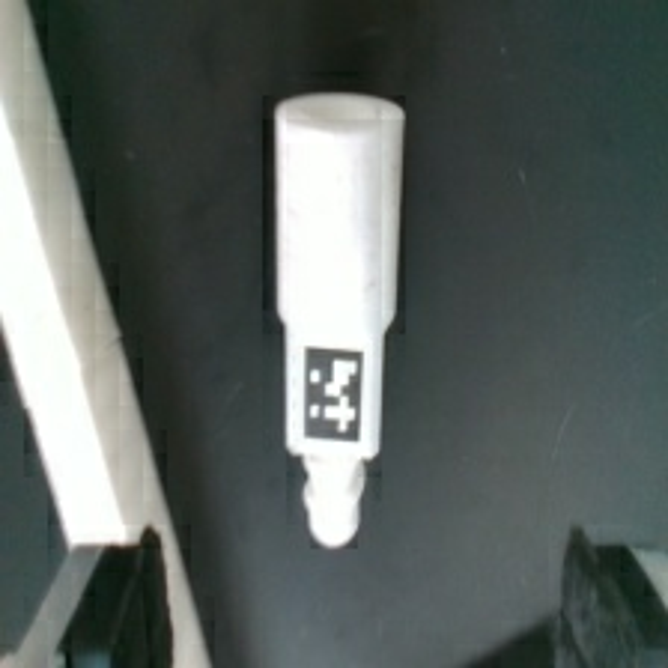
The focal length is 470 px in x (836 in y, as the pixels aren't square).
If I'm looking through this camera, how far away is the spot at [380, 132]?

0.15 meters

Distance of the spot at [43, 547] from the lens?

0.21 meters

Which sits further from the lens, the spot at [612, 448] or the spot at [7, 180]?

the spot at [612, 448]

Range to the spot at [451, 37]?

0.18 meters

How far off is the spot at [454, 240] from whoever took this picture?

0.19 meters

